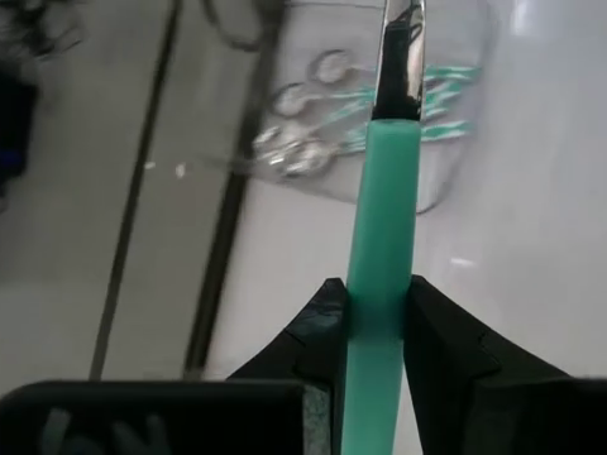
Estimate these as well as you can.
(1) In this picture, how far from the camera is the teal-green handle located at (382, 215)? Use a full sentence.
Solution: By my estimate, the teal-green handle located at (382, 215) is 9.0 cm from the camera.
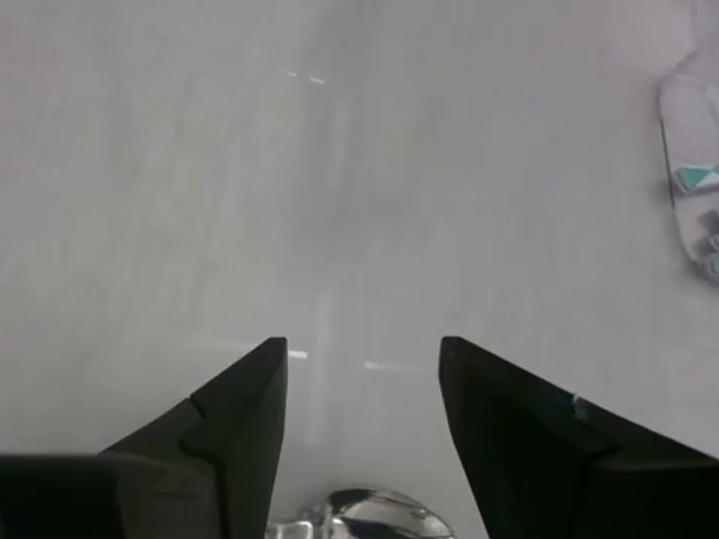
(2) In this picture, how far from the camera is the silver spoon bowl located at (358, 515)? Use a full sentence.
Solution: By my estimate, the silver spoon bowl located at (358, 515) is 18.2 cm from the camera.
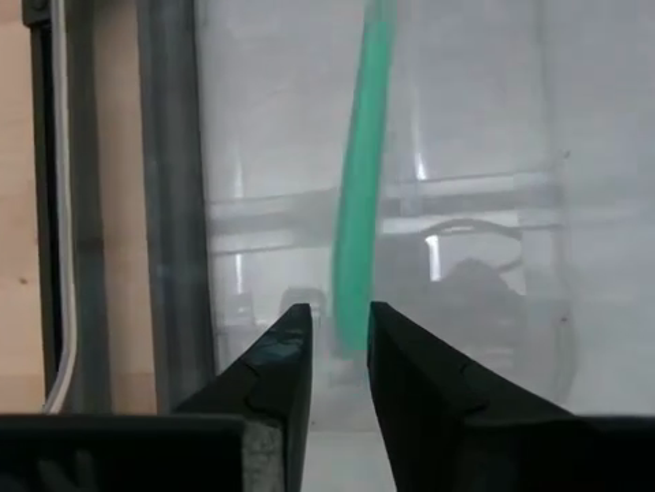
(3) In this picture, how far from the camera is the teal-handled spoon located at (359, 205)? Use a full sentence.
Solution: By my estimate, the teal-handled spoon located at (359, 205) is 19.2 cm from the camera.
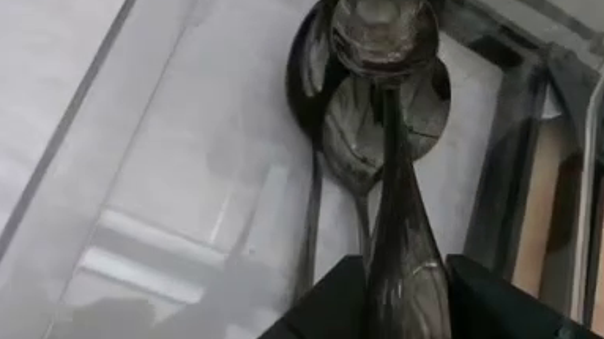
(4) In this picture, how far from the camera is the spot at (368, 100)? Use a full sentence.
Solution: By my estimate, the spot at (368, 100) is 21.9 cm from the camera.
